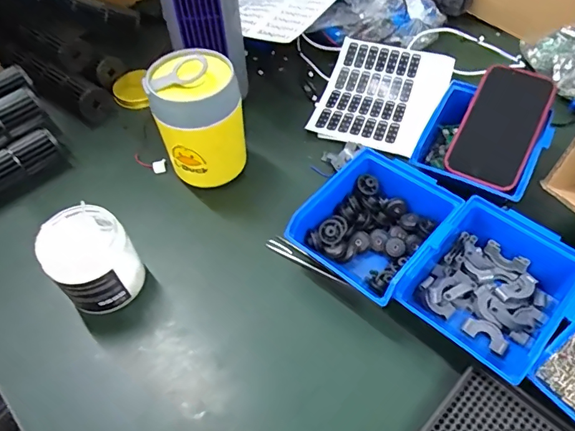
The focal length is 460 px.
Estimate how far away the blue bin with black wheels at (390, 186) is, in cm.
45.8
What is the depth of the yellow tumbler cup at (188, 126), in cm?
50.8
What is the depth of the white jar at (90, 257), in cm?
43.8
